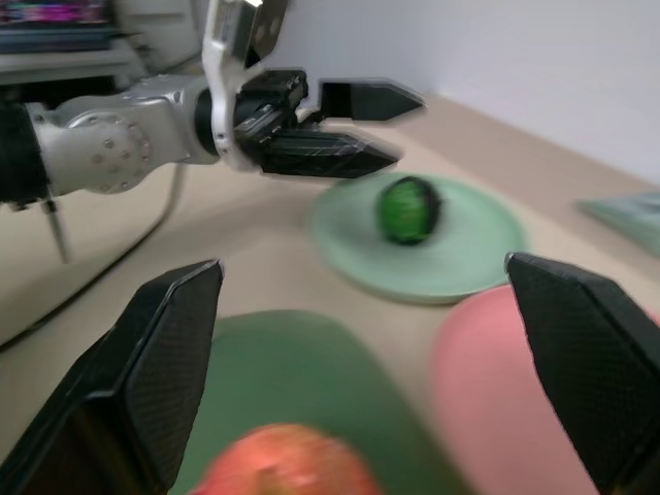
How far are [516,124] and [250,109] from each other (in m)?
0.509

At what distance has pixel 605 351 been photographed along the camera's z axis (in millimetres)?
66

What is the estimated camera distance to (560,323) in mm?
78

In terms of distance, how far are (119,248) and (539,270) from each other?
1.199 feet

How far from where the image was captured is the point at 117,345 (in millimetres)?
62

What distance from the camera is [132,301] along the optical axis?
0.072 metres

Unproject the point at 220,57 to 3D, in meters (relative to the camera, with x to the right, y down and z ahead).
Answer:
(-0.061, -0.111, 0.237)

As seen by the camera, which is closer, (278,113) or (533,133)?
(278,113)

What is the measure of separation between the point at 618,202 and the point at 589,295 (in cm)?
45.1

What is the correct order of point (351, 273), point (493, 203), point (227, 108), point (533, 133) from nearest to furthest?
point (227, 108), point (351, 273), point (493, 203), point (533, 133)

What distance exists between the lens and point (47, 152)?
24.8cm

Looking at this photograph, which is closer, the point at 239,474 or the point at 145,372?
the point at 145,372

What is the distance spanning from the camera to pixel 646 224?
0.387 metres

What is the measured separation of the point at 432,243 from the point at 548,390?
30.3cm

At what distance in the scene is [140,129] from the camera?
0.272 metres

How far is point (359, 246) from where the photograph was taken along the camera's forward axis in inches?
14.68

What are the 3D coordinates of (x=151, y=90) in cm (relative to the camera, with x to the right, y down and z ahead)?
(-12.3, -11.1, 28.8)

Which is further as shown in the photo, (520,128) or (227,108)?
(520,128)

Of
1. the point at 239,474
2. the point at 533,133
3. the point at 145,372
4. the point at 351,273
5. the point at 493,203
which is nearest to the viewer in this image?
the point at 145,372

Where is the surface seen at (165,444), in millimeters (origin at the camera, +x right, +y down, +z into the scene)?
(-26, 33, 67)

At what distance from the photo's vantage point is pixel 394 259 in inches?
14.15

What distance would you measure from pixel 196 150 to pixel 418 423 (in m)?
0.234

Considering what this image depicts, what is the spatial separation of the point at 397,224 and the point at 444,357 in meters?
0.124
